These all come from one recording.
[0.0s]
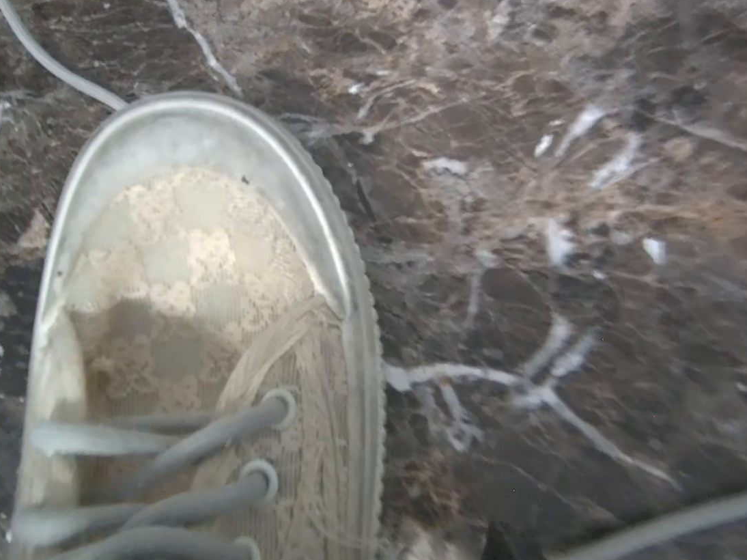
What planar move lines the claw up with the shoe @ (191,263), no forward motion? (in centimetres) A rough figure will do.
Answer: Needs 4 cm left and 4 cm up to point at the shoe @ (191,263).
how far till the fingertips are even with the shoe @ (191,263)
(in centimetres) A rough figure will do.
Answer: Around 5 cm forward.
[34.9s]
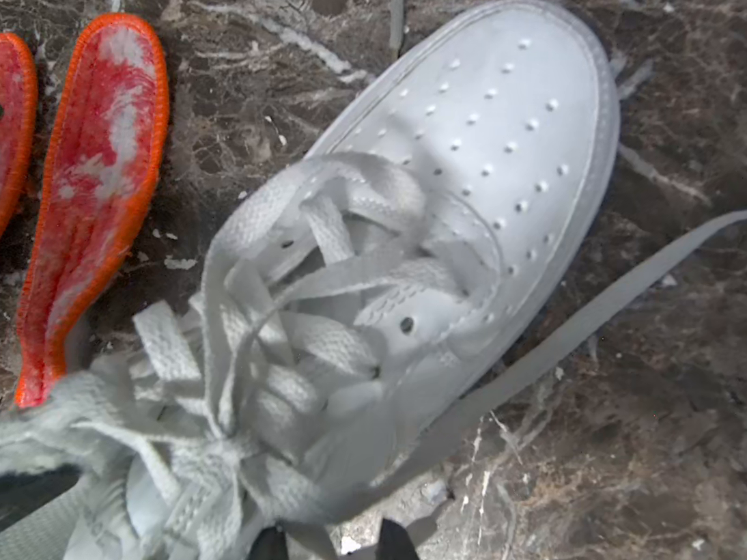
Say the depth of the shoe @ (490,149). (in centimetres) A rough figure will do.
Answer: About 13 cm from the camera.
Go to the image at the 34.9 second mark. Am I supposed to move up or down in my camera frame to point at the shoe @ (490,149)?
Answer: Should be up.
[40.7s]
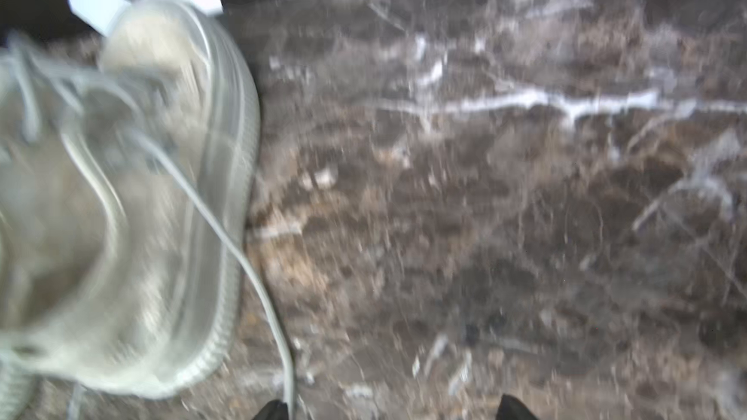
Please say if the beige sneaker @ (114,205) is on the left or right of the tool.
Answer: My answer: left.
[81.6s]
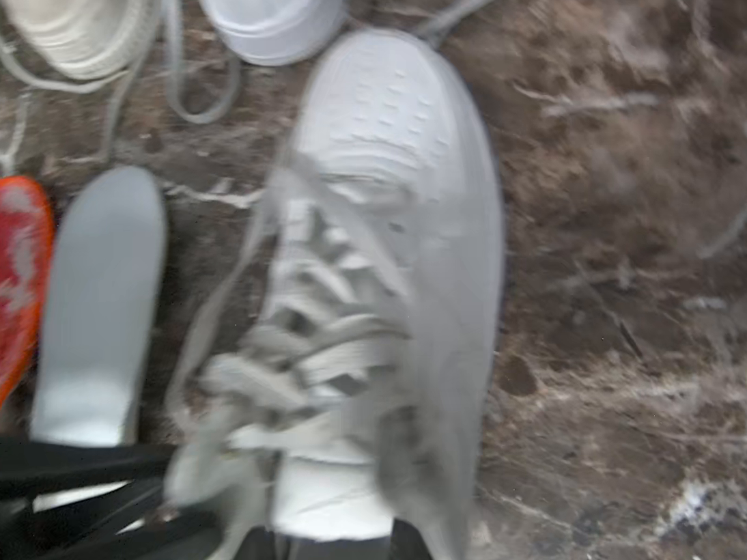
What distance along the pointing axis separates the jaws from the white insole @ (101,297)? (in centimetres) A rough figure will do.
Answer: About 18 cm.
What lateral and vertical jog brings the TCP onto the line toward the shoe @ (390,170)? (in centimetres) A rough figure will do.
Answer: The offset is 3 cm right and 4 cm up.
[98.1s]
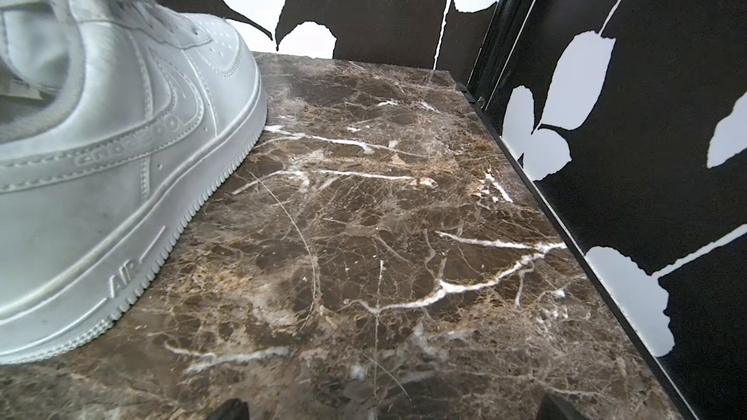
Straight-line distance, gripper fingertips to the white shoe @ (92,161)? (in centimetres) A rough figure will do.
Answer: approx 15 cm
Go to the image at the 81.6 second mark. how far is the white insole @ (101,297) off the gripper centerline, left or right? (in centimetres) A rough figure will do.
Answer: Roughly 13 cm left.
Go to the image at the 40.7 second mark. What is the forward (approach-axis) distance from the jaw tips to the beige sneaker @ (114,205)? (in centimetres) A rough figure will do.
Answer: About 6 cm, forward only.
